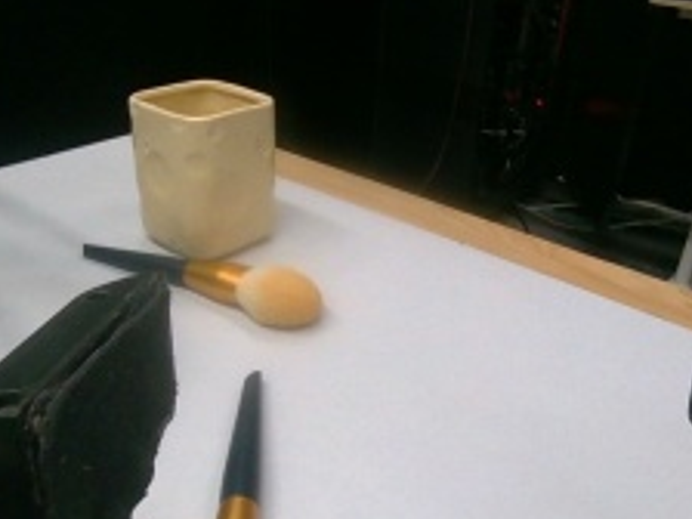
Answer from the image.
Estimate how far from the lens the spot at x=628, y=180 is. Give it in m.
The depth is 2.083 m.
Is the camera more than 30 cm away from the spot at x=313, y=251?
yep
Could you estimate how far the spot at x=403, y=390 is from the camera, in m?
0.374 m or so.
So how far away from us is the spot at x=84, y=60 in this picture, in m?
That's 1.181 m.
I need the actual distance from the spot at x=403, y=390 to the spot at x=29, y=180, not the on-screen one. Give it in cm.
It comes to 41.9 cm.
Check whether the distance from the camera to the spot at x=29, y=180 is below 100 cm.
yep
